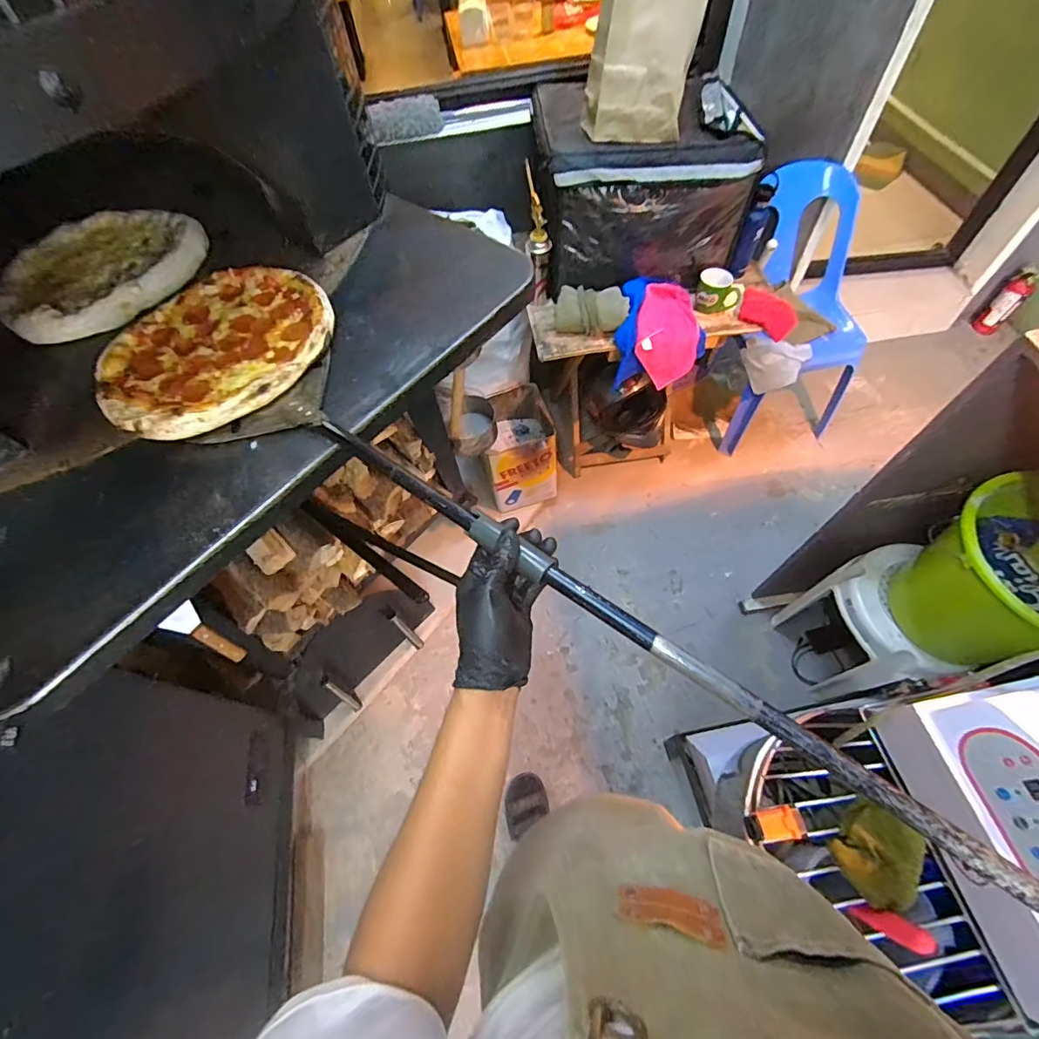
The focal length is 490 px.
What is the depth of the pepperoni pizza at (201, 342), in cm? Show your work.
Endpoints: (112, 424), (319, 285)
Physical size ≈ 32.0 cm
Apparent size = √((319 - 112)² + (424 - 285)²) = 249 px
Depth = focal length · physical size / apparent size = 490 · 32.0 / 249 = 63.0 cm
